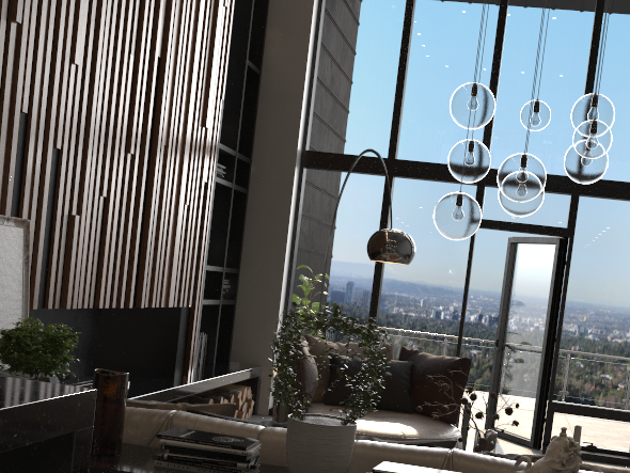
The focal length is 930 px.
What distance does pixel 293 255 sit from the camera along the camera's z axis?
8.93 metres

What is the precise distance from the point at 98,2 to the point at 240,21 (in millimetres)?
3235

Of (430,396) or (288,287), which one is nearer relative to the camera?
(430,396)

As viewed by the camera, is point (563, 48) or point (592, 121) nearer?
point (592, 121)

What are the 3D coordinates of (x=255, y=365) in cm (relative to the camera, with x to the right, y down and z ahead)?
(-55, 121, 869)

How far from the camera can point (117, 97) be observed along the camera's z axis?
5.68 m

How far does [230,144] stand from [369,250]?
2.78 metres

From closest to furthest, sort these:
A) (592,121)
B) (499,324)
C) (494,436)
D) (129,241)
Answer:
(592,121), (494,436), (129,241), (499,324)

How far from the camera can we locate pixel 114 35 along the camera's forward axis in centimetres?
561

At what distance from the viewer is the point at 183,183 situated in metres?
6.76

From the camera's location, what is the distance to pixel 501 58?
8.70m

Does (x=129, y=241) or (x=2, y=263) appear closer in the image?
(x=2, y=263)

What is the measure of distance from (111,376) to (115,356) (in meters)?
3.98

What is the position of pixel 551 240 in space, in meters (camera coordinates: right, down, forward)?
(2.19, 0.04, 8.58)

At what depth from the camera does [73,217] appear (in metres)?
5.24

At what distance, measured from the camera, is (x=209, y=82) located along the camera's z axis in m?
7.10

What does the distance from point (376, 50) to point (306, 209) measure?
162 cm

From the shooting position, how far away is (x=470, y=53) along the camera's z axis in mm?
8805

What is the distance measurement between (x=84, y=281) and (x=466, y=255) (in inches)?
166

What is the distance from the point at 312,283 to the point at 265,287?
0.47 metres

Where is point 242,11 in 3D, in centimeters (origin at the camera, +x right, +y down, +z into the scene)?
(-62, -195, 851)

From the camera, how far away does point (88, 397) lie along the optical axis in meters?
1.25

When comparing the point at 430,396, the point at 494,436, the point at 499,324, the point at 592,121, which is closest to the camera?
the point at 592,121
